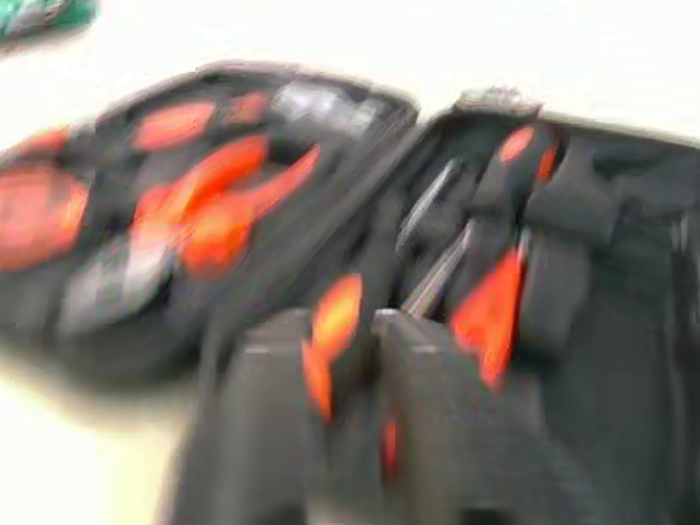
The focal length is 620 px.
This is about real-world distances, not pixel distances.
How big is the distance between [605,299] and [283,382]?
7.14 inches

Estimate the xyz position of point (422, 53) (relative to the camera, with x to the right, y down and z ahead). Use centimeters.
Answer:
(5.3, -15.6, 47.9)

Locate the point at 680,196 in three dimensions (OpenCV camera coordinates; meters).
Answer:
(0.140, -0.028, 0.277)

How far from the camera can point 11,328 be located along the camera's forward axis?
0.181 meters

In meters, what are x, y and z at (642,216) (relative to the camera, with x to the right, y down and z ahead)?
(0.116, -0.018, 0.258)

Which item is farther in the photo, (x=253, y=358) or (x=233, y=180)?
(x=233, y=180)

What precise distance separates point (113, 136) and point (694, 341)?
0.251m

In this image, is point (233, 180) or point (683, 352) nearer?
point (683, 352)

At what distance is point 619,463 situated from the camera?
0.559 feet

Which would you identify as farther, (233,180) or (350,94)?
(350,94)

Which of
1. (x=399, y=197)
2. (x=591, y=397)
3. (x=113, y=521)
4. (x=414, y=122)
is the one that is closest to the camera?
(x=113, y=521)

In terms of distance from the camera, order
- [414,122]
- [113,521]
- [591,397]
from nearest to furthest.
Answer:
1. [113,521]
2. [591,397]
3. [414,122]

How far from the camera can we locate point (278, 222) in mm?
229

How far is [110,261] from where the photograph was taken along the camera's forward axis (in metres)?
0.205

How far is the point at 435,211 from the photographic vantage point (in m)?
0.249

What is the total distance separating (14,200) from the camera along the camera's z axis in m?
0.238

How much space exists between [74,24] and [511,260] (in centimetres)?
45.7

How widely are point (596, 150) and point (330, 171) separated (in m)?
0.127

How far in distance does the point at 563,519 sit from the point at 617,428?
0.422 feet

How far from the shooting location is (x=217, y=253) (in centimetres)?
21.2

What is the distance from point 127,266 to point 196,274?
23mm

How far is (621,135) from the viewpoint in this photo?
11.98 inches

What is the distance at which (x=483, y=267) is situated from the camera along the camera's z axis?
0.721ft
